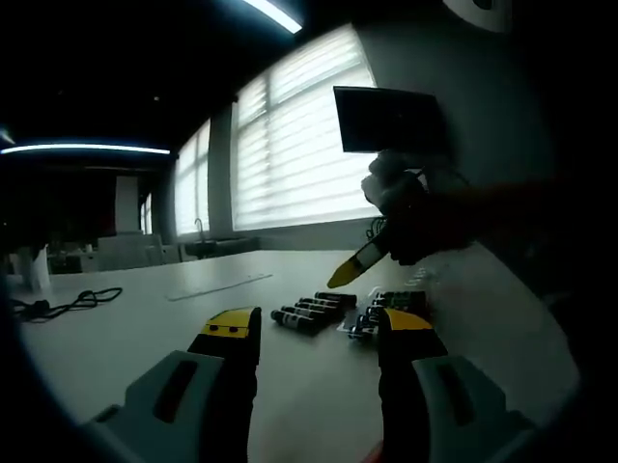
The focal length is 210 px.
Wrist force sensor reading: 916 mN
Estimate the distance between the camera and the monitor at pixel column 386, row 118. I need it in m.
Along the camera's viewing axis, the monitor at pixel column 386, row 118 is 0.78 m out.
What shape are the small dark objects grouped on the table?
They are cylindrical.
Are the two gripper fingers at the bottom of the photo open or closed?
Open
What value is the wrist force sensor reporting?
916 mN
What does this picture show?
A gripper with yellow-tipped fingers faces a white table holding a group of small dark cylinders, while another yellow-tipped tool reaches in from the right in a dim room with bright windows.
